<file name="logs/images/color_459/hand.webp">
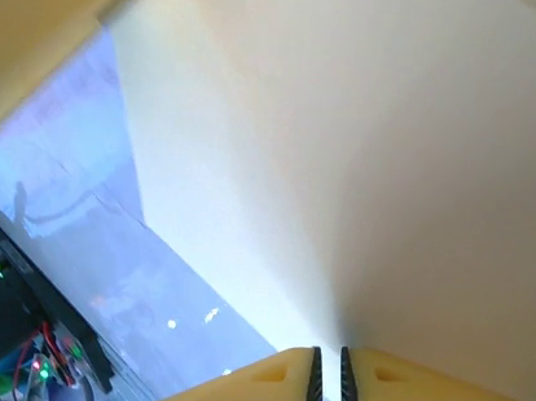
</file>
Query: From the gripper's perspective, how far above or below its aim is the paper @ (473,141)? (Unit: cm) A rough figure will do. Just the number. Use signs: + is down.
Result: -5
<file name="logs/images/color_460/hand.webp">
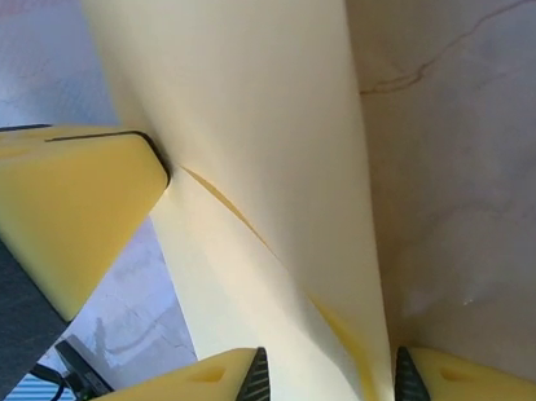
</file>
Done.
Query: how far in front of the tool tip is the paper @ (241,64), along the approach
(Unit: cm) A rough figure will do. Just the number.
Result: 2
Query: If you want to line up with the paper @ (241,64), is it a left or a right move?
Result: left
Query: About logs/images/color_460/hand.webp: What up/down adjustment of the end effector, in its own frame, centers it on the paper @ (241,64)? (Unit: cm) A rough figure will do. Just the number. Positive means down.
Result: -5
